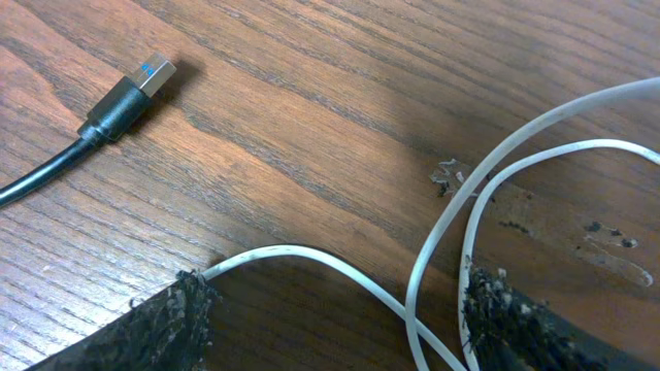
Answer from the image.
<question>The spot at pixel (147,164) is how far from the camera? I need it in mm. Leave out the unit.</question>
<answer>108</answer>
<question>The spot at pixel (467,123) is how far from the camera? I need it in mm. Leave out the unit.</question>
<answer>122</answer>
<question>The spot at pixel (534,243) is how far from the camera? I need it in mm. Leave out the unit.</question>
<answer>113</answer>
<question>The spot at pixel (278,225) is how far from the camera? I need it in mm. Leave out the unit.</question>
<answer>107</answer>
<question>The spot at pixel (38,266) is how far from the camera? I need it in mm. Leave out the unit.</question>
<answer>98</answer>
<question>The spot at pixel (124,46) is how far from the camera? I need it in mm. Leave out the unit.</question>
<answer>117</answer>
